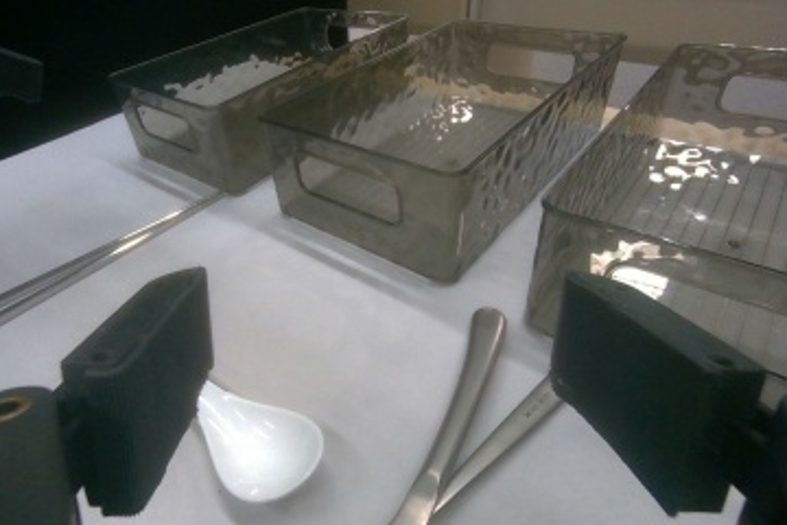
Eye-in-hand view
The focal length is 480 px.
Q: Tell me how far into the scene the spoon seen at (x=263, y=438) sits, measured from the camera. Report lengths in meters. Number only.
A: 0.22
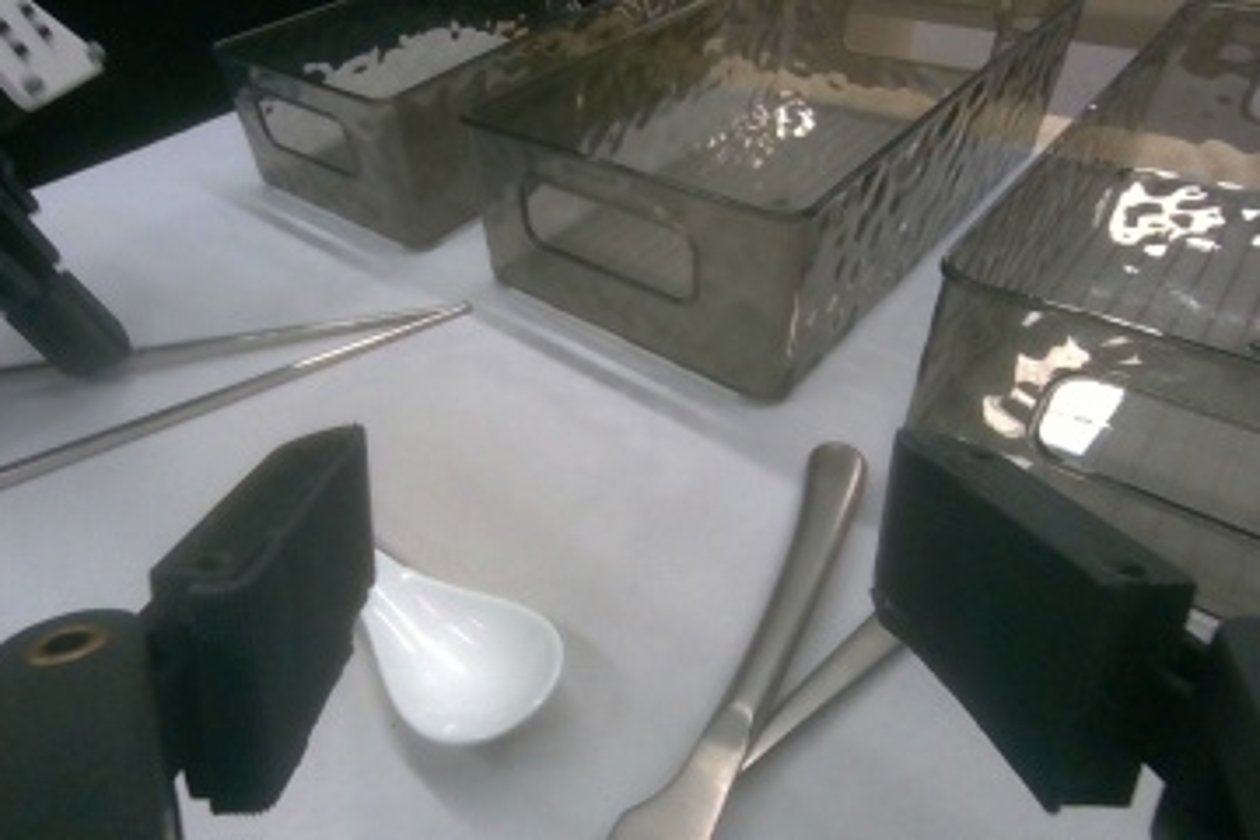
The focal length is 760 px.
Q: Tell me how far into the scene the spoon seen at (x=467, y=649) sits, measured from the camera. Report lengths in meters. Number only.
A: 0.21
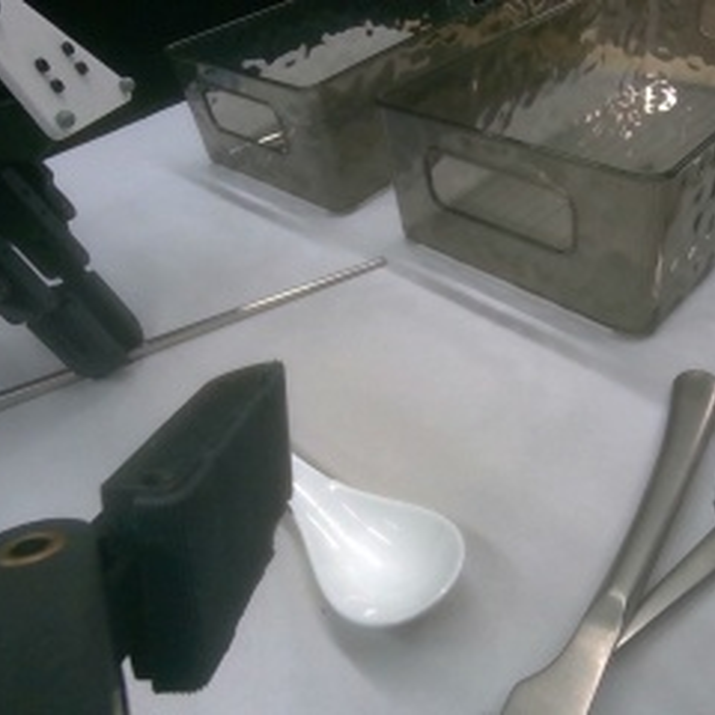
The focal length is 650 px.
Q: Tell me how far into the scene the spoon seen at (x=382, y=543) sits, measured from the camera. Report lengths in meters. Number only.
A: 0.22
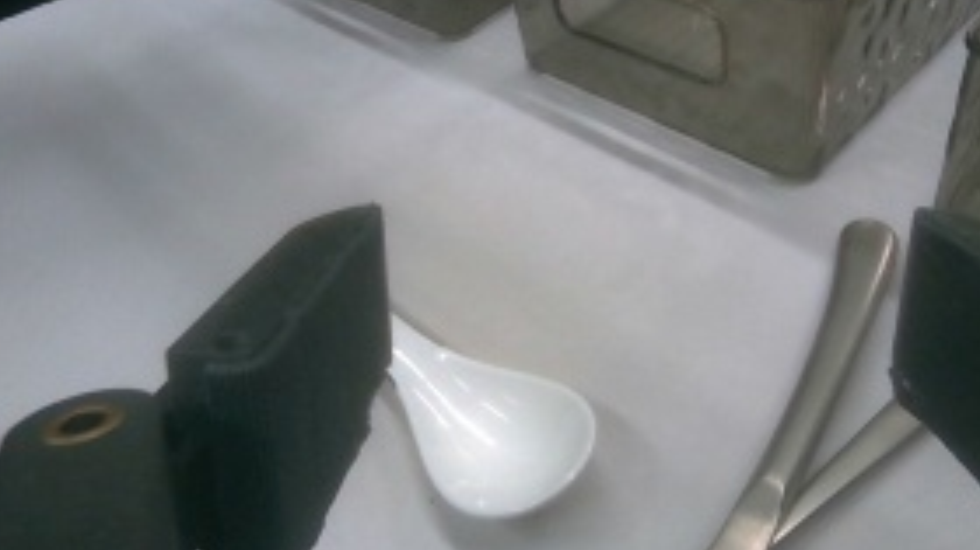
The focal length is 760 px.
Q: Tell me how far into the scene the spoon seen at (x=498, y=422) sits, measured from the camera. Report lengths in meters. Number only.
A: 0.22
